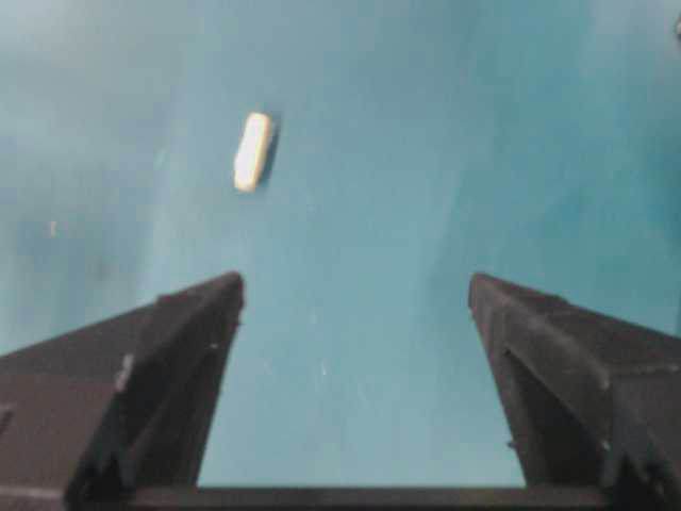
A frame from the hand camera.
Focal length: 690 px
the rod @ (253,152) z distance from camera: 25.1 cm.
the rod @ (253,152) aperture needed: 1.1 cm.
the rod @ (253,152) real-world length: 2.9 cm.
